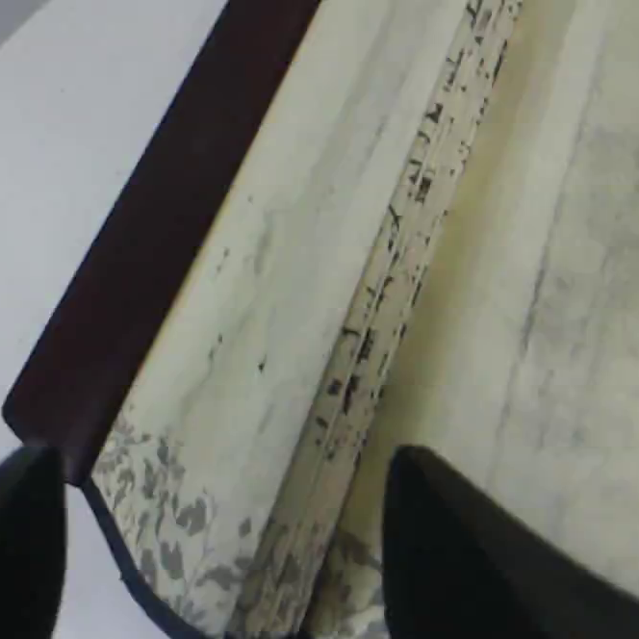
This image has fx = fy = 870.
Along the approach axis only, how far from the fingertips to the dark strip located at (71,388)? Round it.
8 centimetres from the fingertips.
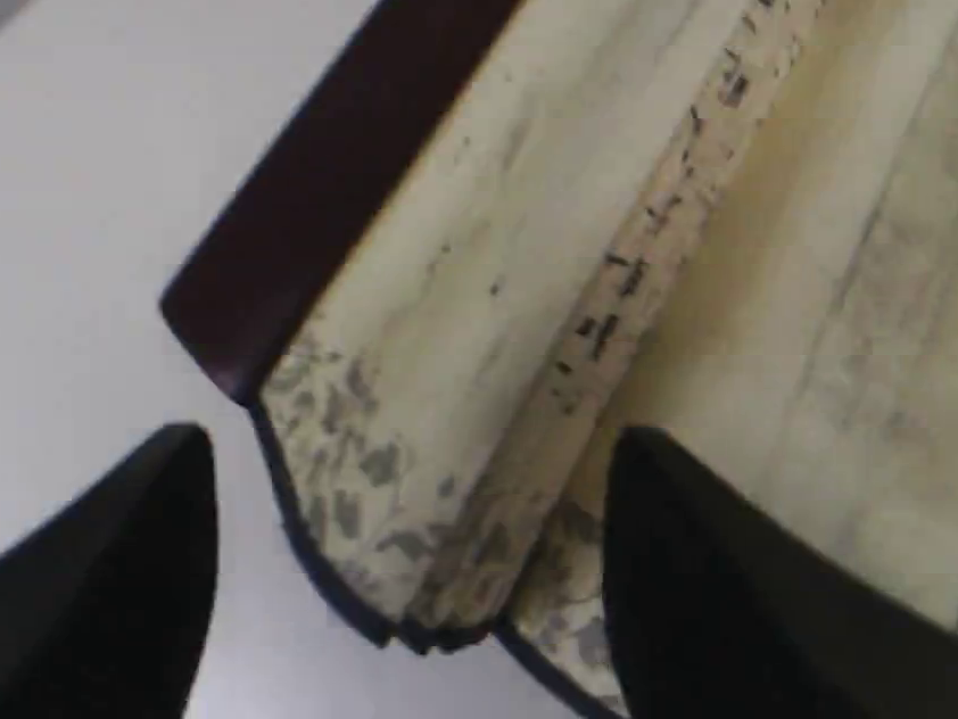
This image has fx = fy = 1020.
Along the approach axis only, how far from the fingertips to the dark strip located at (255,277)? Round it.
7 centimetres from the fingertips.
